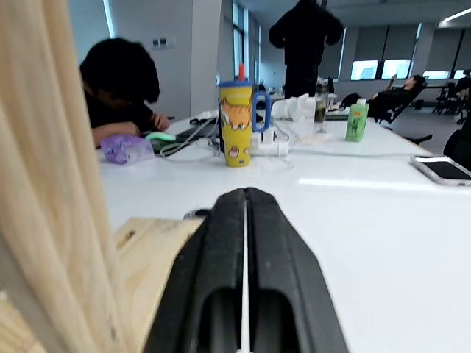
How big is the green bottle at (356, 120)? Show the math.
Actual size ≈ 14.0 cm
Opposite edges: (354, 140), (360, 99)
Apparent size = √((360 - 354)² + (140 - 99)²) = 41 px
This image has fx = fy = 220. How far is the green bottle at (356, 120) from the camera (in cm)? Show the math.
Distance from the camera = focal length × actual size / apparent size = 220 × 14.0 / 41 = 75.1 cm
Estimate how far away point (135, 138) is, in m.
0.699
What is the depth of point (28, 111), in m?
0.064
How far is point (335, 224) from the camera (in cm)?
34.0
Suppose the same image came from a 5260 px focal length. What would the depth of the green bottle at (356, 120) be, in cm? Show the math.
Distance from the camera = focal length × actual size / apparent size = 5260 × 14.0 / 41 = 1796.1 cm
